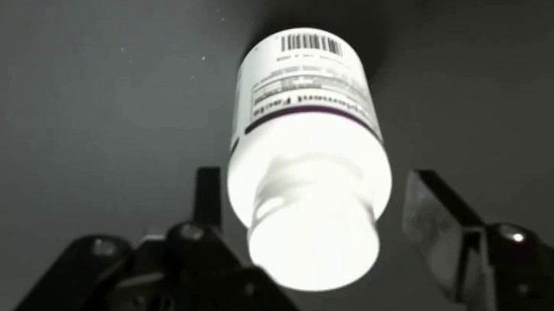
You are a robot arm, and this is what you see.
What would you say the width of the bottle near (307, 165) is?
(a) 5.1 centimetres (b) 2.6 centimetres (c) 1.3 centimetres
a
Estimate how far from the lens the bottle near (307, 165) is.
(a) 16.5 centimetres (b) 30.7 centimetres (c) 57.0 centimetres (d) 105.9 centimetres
a
